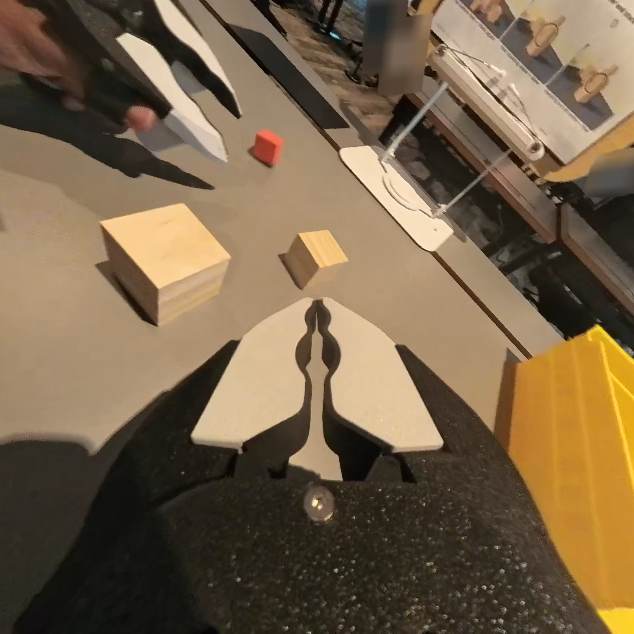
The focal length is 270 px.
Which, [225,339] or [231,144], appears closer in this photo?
[225,339]

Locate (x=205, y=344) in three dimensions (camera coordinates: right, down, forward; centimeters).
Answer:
(-8.2, 2.0, 19.4)

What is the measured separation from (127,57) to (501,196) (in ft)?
5.559

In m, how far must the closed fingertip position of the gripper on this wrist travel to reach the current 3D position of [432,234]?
0.391

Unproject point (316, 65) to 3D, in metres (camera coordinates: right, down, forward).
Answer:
(-0.005, -2.784, 2.949)

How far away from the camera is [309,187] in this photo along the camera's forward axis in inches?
13.88

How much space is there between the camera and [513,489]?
0.178 feet

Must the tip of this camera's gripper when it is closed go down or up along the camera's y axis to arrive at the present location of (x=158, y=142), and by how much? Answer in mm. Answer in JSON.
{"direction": "up", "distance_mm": 135}

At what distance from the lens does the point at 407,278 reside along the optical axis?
363mm

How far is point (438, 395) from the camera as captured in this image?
0.075 m

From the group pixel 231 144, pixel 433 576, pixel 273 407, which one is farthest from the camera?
pixel 231 144

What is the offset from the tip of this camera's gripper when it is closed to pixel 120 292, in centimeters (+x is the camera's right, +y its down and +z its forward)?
(-13.5, -0.7, 4.1)

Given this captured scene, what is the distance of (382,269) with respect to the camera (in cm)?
34.5

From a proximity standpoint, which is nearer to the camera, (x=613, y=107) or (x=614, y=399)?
(x=614, y=399)

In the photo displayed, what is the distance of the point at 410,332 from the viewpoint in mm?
312

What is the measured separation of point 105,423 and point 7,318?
81mm

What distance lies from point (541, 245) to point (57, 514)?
208.9cm

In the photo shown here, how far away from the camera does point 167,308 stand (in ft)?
0.570

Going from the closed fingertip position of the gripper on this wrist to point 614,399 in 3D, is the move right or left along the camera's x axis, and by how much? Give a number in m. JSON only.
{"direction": "right", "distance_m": 0.268}

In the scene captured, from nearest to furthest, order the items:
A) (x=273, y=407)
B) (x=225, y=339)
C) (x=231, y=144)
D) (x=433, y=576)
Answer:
(x=433, y=576)
(x=273, y=407)
(x=225, y=339)
(x=231, y=144)

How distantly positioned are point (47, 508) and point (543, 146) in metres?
0.595

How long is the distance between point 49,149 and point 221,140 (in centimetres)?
12.9

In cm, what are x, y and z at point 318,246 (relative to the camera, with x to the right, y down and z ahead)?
(0.2, -6.5, 24.5)

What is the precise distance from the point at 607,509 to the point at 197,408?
0.934 feet

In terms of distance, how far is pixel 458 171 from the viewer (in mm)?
1758

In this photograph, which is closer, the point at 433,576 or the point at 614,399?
the point at 433,576

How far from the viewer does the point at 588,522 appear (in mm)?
190
